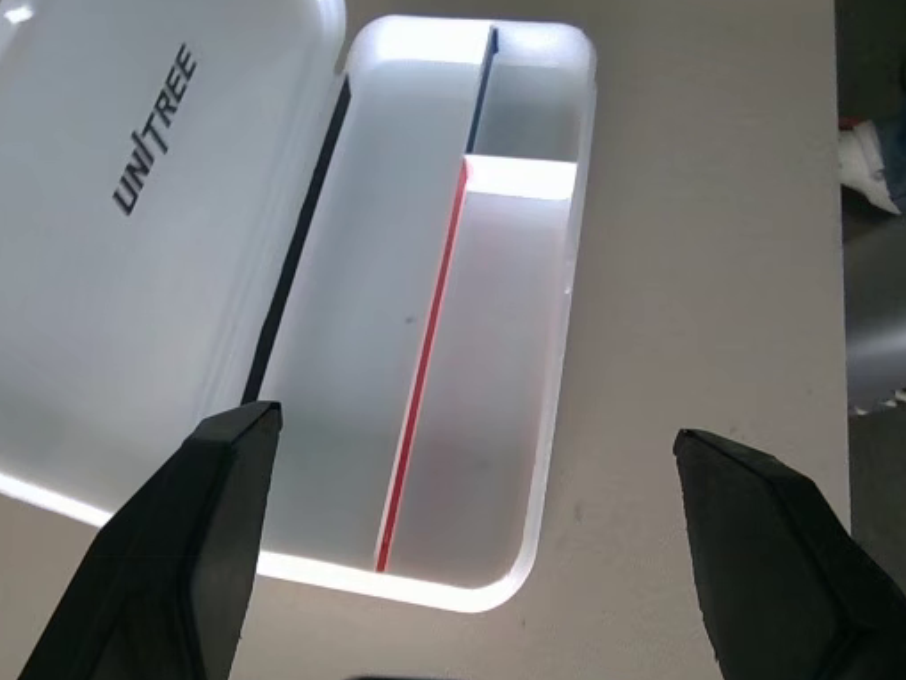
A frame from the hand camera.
Operator: What's the distance to the tray at (x=397, y=392) from the camera position? Give it in cm. Just the number.
Robot: 20.7
Operator: width of the tray at (x=397, y=392)? Give it in cm. Just the number.
Robot: 8.7
